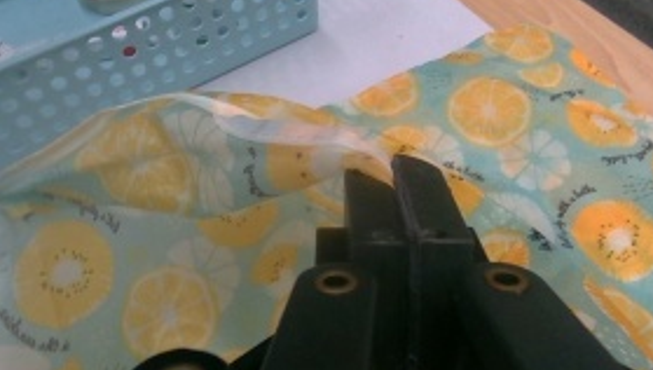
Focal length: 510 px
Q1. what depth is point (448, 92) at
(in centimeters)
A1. 33

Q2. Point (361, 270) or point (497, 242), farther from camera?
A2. point (497, 242)

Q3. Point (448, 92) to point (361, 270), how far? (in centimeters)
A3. 28

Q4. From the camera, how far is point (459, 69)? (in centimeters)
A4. 34

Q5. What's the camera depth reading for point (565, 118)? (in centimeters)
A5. 31

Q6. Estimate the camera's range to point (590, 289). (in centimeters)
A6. 26

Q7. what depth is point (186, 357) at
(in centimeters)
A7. 6

